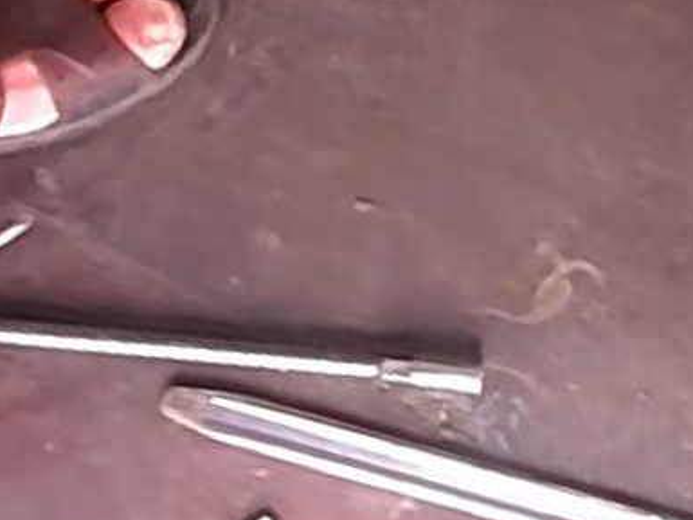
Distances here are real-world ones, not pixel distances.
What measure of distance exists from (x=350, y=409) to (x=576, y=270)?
10.2 cm

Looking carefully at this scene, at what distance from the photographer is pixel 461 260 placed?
22.04 inches

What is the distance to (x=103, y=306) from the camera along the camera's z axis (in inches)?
22.10

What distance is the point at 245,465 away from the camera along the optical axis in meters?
0.55

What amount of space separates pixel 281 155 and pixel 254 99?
1.02 inches

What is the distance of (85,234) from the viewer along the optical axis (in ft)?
1.88

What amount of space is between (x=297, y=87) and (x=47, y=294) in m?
0.12

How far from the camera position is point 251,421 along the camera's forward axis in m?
0.55

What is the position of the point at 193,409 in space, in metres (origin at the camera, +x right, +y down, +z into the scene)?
(-0.056, 0.055, 0.549)

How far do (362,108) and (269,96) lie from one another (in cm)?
3.8

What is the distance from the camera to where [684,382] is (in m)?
0.54

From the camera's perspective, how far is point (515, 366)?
1.796 feet

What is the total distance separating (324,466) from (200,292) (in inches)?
3.27

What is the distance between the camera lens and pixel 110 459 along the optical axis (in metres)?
0.55

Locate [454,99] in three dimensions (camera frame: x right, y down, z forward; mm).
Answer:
(44, -64, 573)

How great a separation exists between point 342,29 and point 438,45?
3.9 cm

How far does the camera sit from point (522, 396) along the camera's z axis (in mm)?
544

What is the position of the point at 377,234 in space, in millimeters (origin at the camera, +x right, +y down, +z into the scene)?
(12, -10, 564)
